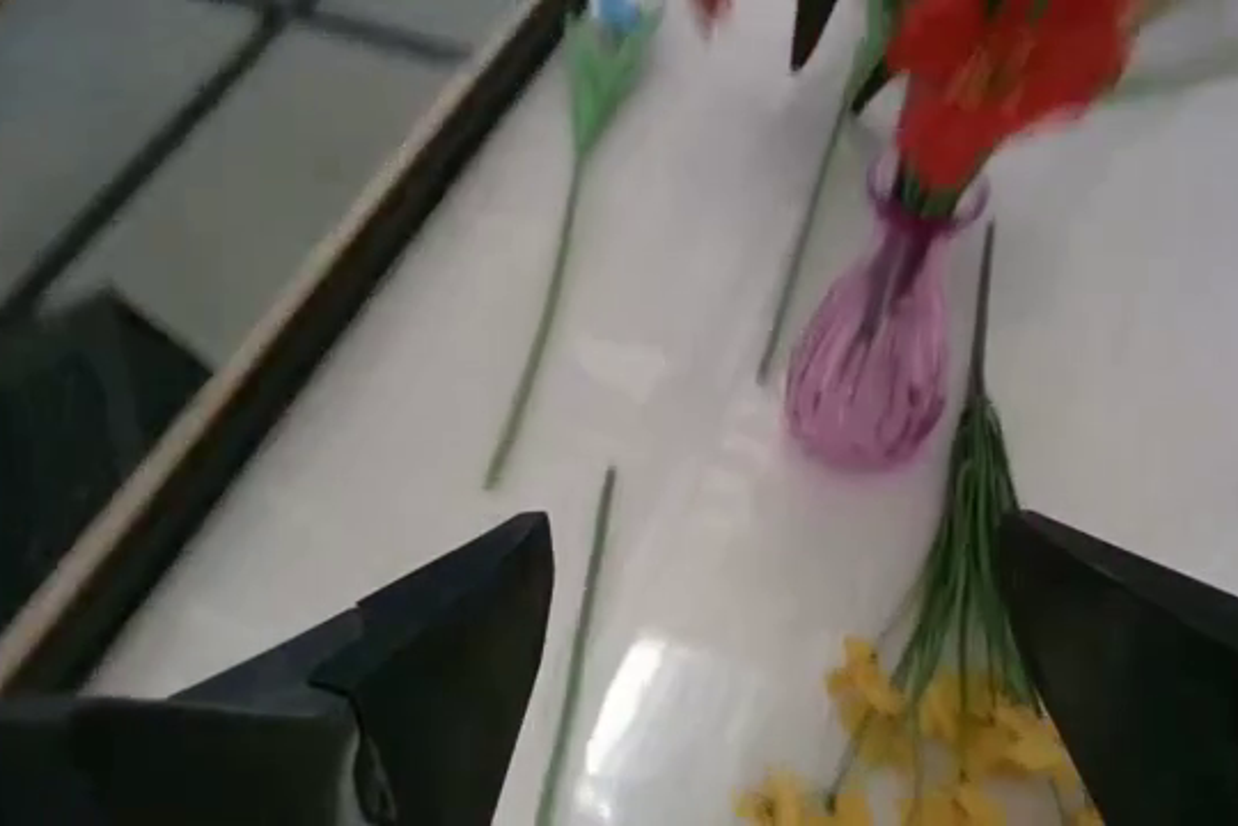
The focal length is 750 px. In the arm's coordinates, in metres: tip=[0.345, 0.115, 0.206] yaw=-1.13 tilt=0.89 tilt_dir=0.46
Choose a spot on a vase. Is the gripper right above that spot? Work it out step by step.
Vase: at (865, 368)
Going straight down, the gripper lands at: (747, 740)
Gap right in the picture ≈ 0.046 m
Gap up in the picture ≈ 0.122 m
Picture right, in the arm's axes = (cos(yaw), sin(yaw)) = (cos(-1.13), sin(-1.13)) = (0.427, -0.904)
Picture up, in the arm's axes = (-sin(yaw), cos(yaw)) = (0.904, 0.427)
Move = gap right * picture right + gap up * picture up = 0.046 * (0.427, -0.904) + 0.122 * (0.904, 0.427) = (0.130, 0.011) m
Target = tip + move = (0.345, 0.115) + (0.130, 0.011) = (0.475, 0.126) m
Length of the move = sqrt(0.130^2 + 0.011^2) = 0.130 m
Lined up (within 0.02 m)? 0.130 >= 0.02, so no
